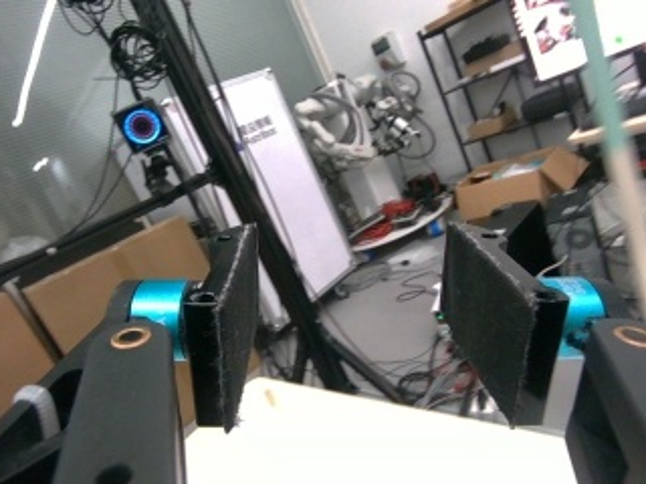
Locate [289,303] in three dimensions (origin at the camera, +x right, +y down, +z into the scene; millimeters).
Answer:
(-120, 220, 1565)

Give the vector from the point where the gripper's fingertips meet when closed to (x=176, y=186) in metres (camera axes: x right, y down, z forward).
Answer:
(-0.476, -0.184, 1.279)

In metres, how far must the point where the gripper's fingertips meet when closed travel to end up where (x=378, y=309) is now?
2.27

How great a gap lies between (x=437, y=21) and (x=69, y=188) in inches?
98.05

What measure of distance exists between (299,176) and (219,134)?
1138 millimetres

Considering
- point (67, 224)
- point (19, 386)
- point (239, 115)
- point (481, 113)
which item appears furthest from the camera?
point (481, 113)

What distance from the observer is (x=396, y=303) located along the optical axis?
231.9 centimetres

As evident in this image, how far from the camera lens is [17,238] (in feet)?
7.55

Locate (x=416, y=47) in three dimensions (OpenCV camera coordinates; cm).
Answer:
(65.7, -137.1, 309.7)

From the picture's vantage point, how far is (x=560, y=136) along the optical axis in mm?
2758

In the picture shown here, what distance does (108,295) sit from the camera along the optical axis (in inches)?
73.96

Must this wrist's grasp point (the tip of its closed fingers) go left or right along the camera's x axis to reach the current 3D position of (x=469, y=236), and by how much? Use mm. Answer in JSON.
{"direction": "right", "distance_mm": 26}

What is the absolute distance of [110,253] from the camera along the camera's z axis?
6.261 feet

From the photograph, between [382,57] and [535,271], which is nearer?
[535,271]

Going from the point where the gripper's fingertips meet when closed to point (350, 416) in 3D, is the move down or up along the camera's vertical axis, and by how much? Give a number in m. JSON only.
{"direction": "down", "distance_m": 0.229}

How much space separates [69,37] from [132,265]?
5.222 feet

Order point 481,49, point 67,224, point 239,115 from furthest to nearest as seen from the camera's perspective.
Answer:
point 481,49 → point 67,224 → point 239,115

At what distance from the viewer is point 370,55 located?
10.981 ft

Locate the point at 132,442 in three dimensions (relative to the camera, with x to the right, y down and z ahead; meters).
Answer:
(-0.020, 0.022, 0.046)

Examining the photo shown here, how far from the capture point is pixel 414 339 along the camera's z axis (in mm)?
1923

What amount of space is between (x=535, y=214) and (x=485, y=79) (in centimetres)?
167.4

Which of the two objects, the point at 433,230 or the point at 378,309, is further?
the point at 433,230

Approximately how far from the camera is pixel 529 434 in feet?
1.50

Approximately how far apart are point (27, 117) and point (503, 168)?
277.2 centimetres

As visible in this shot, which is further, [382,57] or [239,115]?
[382,57]

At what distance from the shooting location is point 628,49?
135.7 cm

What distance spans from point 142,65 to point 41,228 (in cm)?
155.2
